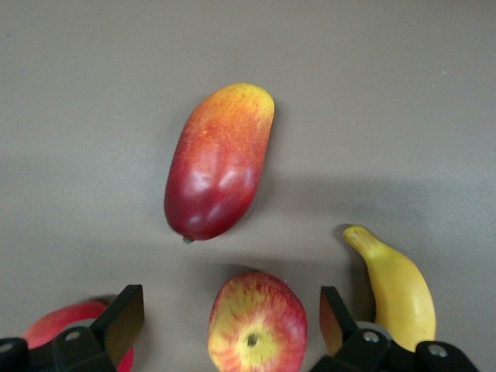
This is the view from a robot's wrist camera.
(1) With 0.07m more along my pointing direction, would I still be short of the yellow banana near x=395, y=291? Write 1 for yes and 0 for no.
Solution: 0
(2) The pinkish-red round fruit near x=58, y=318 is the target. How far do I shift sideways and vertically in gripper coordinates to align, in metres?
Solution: Left by 0.126m, then down by 0.034m.
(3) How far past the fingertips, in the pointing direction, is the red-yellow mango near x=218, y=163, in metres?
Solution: 0.040m.
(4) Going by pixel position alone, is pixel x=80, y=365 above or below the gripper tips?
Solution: Below.
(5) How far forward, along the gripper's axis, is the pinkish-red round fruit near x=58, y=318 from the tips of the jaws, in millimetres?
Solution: 44mm.
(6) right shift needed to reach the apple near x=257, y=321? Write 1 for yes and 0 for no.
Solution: 1
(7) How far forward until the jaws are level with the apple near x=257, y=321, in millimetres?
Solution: 22mm.
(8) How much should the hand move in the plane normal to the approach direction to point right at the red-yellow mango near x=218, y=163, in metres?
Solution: Left by 0.010m, then up by 0.076m.
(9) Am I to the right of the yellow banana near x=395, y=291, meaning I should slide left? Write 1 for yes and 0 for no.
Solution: 0
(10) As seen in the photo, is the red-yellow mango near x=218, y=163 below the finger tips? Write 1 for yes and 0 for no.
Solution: 0.
